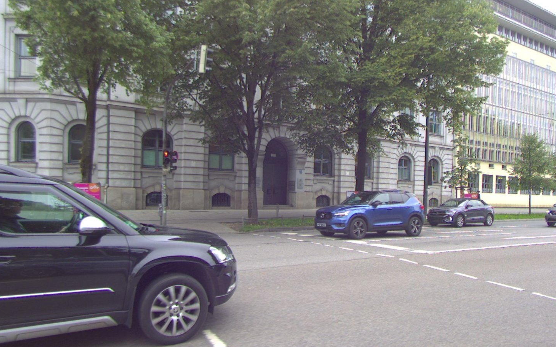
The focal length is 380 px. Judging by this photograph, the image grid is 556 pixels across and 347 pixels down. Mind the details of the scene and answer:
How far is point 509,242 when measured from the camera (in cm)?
1058

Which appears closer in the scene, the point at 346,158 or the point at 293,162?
the point at 293,162

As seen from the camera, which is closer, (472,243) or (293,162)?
(472,243)

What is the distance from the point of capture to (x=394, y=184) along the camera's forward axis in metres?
34.4

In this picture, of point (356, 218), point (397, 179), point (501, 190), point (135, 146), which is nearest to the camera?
point (356, 218)

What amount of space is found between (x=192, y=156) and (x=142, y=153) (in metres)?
3.02

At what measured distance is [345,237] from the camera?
12.0 meters

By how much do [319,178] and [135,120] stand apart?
46.4ft

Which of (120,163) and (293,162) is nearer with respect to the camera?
(120,163)

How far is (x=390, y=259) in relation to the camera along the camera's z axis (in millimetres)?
7805

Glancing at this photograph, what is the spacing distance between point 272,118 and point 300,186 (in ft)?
38.0

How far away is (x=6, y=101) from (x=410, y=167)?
3107cm

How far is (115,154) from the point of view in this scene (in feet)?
74.4

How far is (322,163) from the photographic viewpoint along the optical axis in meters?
35.3

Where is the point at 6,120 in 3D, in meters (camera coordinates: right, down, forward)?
(-14.99, -2.78, 21.65)

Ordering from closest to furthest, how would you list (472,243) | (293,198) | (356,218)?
(472,243), (356,218), (293,198)

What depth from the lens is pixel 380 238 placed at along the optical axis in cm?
1192

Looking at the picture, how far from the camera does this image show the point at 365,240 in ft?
36.5

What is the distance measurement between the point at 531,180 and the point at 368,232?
79.0 feet

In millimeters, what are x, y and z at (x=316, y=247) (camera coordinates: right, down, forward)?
(999, 1835, 9643)

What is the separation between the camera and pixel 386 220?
12991mm

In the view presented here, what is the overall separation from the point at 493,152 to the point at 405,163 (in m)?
13.2

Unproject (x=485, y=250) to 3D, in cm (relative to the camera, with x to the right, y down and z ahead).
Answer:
(522, 187, 928)
